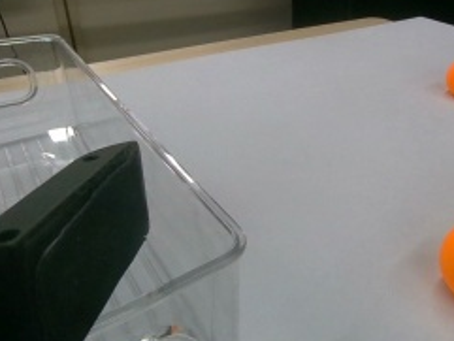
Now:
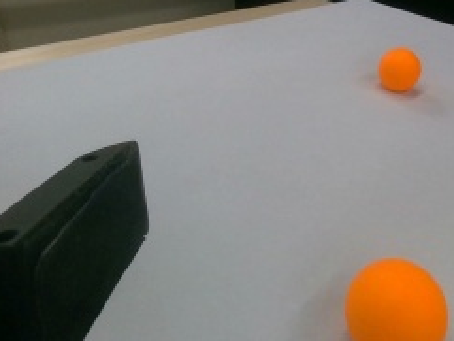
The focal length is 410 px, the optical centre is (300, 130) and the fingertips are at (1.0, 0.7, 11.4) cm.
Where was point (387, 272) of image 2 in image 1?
out of view
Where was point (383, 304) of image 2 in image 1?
out of view
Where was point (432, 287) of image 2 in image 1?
out of view
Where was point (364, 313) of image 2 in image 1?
out of view
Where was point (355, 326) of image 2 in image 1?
[449, 274]
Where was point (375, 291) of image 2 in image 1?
out of view
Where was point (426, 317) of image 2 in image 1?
out of view
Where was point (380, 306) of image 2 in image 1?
out of view
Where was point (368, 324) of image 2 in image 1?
out of view
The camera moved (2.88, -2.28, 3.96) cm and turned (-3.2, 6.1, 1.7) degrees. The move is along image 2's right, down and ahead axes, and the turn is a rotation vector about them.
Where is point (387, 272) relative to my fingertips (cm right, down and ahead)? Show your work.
Match in image 1: out of view, so can't triangulate
Estimated depth ~ 16.0 cm
Right of the camera = (x - centre x) * depth / focal length = (387 - 300) * 16.0 / 410 = 3.4 cm
Down from the camera = (y - centre y) * depth / focal length = (272 - 130) * 16.0 / 410 = 5.5 cm
Offset = (right, down, depth) - fingertips = (3.4, 5.5, 16.0) - (1.0, 0.7, 11.4) = (2.4, 4.8, 4.6) cm
Between the fingers? no
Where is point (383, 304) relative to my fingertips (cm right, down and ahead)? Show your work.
Match in image 1: out of view, so can't triangulate
Estimated depth ~ 15.1 cm
Right of the camera = (x - centre x) * depth / focal length = (383 - 300) * 15.1 / 410 = 3.1 cm
Down from the camera = (y - centre y) * depth / focal length = (304 - 130) * 15.1 / 410 = 6.4 cm
Offset = (right, down, depth) - fingertips = (3.1, 6.4, 15.1) - (1.0, 0.7, 11.4) = (2.1, 5.7, 3.7) cm
Between the fingers? no
